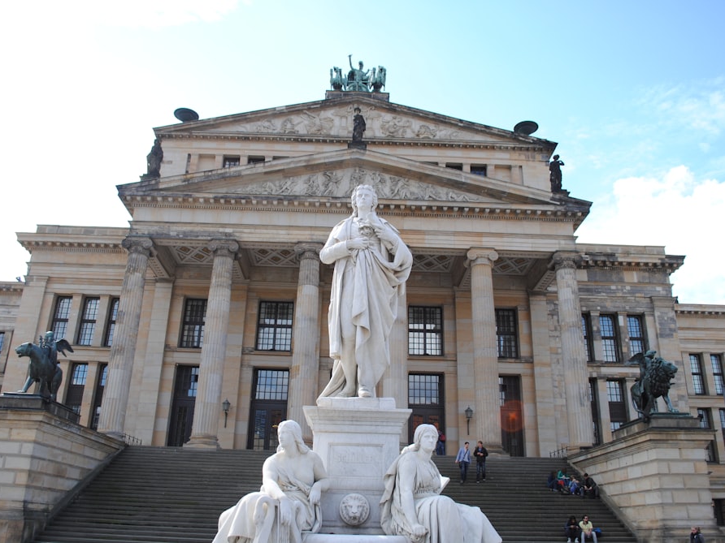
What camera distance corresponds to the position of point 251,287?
38750 mm

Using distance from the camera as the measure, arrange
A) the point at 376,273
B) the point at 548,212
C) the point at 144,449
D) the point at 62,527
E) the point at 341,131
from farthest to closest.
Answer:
the point at 341,131 > the point at 548,212 > the point at 144,449 > the point at 62,527 > the point at 376,273

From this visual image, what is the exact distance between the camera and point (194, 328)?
3841cm

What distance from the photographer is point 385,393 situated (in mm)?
31032

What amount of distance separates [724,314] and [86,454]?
42.4 metres

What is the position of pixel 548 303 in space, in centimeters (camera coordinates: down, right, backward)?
(187, 1098, -3909)

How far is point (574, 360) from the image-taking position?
31.7 m

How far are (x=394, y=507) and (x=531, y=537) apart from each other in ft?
55.6

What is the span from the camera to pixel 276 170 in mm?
34281

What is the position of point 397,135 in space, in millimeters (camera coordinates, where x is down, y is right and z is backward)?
(-8513, 2153, -41218)

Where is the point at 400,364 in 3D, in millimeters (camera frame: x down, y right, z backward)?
(4447, 1799, -31485)

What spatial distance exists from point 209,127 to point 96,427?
62.0 ft

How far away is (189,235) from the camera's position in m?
33.4

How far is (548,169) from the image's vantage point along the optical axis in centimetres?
4087

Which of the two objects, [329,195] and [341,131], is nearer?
[329,195]

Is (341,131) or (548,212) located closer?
(548,212)

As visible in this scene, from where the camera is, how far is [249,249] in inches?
1409

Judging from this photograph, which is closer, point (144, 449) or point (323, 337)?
point (144, 449)

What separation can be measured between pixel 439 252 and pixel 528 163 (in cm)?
1066

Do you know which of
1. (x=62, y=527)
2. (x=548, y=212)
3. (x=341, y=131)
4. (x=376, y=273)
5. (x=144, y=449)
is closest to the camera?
(x=376, y=273)

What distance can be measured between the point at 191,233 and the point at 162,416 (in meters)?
10.4

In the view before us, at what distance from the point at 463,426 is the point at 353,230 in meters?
30.3

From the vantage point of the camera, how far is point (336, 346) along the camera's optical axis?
7.30 m
